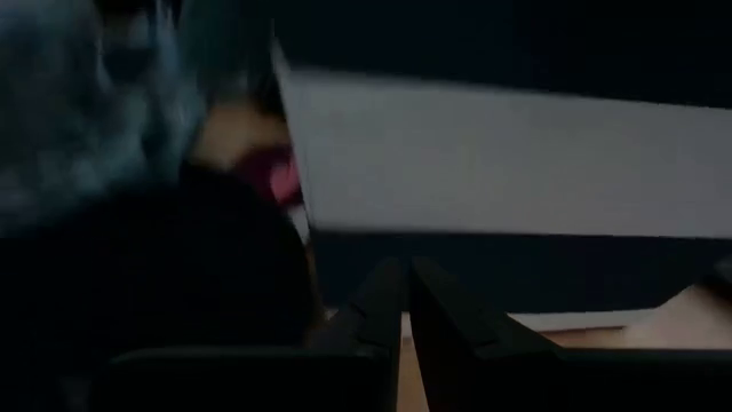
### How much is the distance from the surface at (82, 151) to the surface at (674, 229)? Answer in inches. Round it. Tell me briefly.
Roughly 13 inches in a straight line.

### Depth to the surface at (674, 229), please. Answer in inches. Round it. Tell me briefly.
Approximately 7 inches.

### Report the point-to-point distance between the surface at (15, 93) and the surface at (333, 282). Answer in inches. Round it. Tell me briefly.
7 inches or so.

